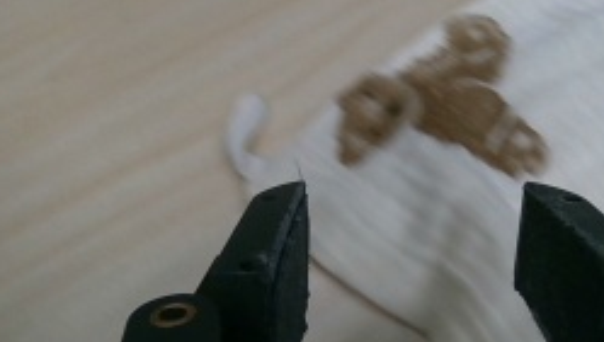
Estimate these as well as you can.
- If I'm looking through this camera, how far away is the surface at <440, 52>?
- ~187 mm
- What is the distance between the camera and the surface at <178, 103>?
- ~188 mm
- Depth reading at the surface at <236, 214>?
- ~164 mm
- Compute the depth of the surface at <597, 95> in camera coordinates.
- ~171 mm
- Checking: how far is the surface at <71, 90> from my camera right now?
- ~196 mm
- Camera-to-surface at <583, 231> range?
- ~76 mm
